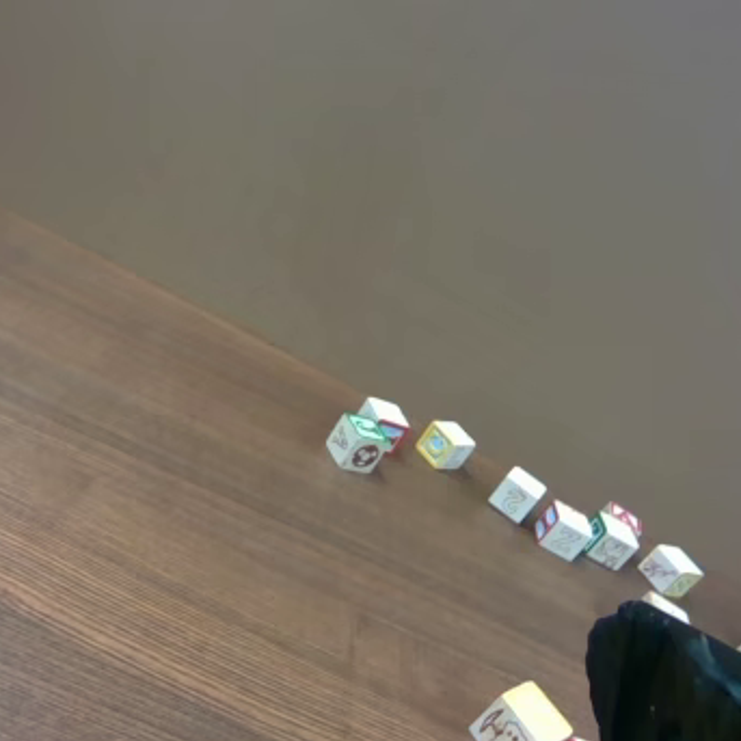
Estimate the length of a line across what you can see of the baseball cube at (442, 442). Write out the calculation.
Actual span ≈ 4.2 cm
Opposite edges: (427, 427), (464, 464)
Span in the image = √((464 - 427)² + (464 - 427)²) = 52 px
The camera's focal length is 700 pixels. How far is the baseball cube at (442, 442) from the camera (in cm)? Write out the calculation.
Distance from the camera = focal length × actual span / span in the image = 700 × 4.2 / 52 = 56.5 cm
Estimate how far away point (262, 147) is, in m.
0.572
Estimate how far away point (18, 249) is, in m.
0.562
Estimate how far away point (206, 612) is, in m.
0.337
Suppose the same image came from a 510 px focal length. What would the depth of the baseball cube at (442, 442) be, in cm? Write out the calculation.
Distance from the camera = focal length × actual span / span in the image = 510 × 4.2 / 52 = 41.2 cm
